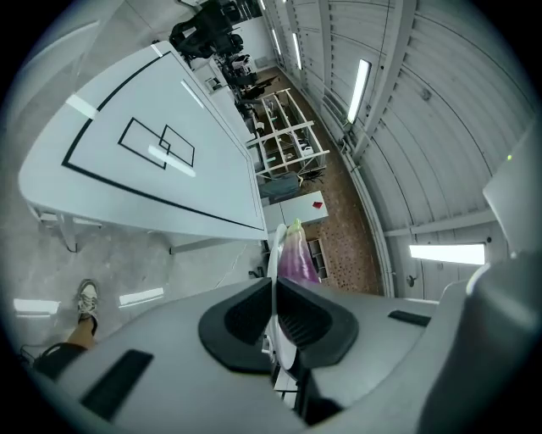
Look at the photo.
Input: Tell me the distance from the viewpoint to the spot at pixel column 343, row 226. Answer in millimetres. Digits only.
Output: 2743
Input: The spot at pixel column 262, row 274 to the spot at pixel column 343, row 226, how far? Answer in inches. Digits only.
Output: 81.4
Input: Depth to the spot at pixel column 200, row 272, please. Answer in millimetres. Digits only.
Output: 1048
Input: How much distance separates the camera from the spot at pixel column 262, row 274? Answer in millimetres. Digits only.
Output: 2270
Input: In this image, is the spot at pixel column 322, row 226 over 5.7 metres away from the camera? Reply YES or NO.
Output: NO
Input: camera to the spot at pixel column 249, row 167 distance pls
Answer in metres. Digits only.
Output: 0.755
